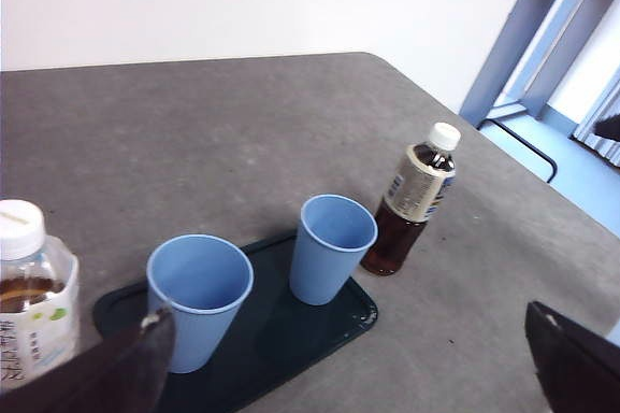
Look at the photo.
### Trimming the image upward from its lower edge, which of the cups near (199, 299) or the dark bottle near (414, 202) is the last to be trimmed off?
The dark bottle

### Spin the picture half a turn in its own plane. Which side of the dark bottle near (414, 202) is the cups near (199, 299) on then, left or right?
Right

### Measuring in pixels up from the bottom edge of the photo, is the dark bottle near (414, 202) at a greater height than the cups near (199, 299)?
Yes

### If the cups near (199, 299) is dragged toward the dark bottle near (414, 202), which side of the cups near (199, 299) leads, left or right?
Right

